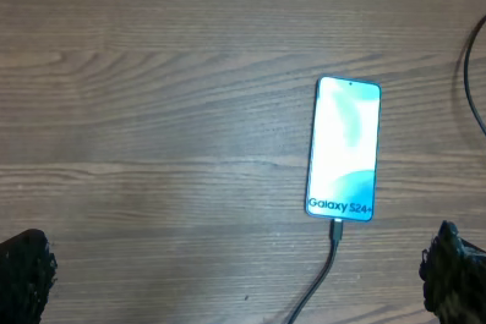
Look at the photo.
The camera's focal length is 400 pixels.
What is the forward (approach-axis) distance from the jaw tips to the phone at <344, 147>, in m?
0.313 metres.

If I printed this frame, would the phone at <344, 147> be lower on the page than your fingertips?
No.

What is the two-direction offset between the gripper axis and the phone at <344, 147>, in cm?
Right 11.0 centimetres, then down 15.9 centimetres.

